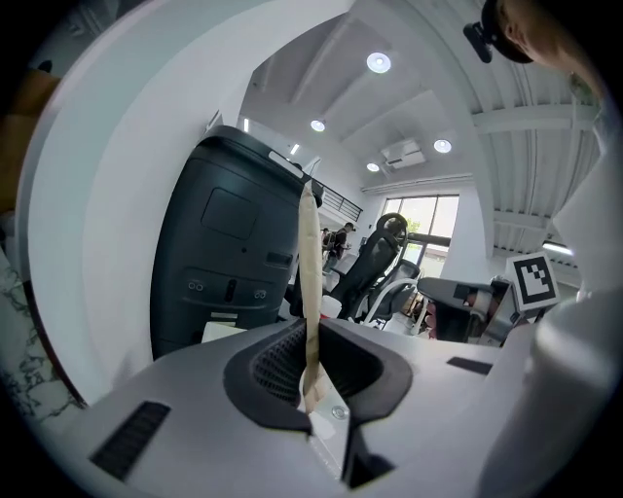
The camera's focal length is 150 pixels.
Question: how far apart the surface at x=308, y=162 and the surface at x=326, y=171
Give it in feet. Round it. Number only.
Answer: 3

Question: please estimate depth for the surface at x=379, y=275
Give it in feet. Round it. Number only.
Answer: 3

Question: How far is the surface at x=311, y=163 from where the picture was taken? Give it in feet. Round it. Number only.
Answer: 18

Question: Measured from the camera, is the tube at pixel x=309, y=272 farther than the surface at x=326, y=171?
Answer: No

